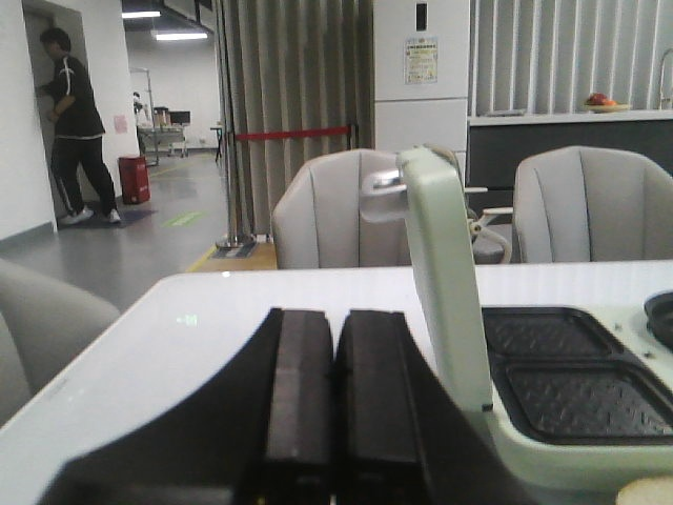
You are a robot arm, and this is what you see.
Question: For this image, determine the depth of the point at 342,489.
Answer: 2.8 inches.

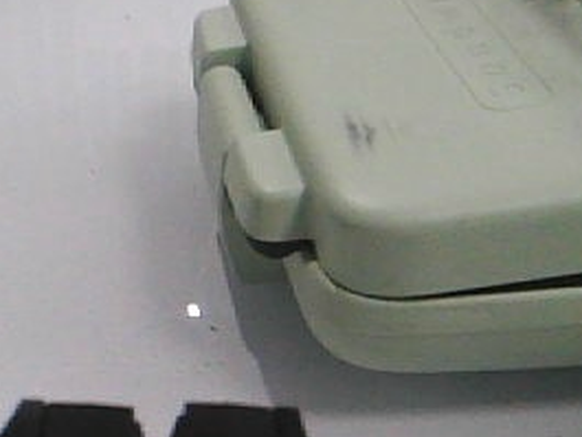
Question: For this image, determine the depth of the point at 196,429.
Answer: 4.3 inches.

